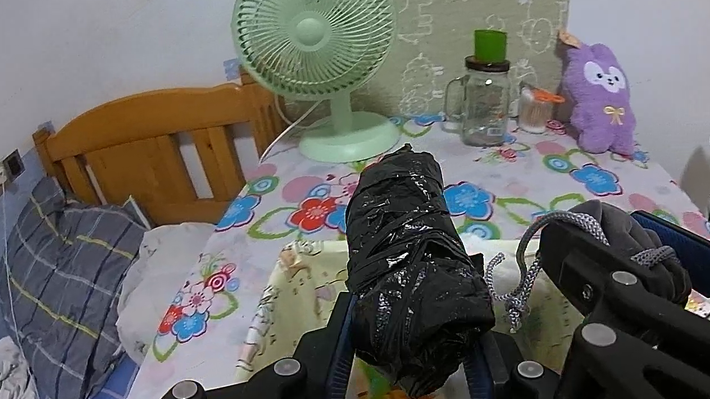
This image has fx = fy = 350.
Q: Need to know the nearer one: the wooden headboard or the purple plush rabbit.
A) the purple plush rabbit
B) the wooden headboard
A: A
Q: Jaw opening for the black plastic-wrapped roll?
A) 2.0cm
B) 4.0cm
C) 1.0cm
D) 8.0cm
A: B
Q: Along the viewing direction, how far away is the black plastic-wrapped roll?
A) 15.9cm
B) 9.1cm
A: B
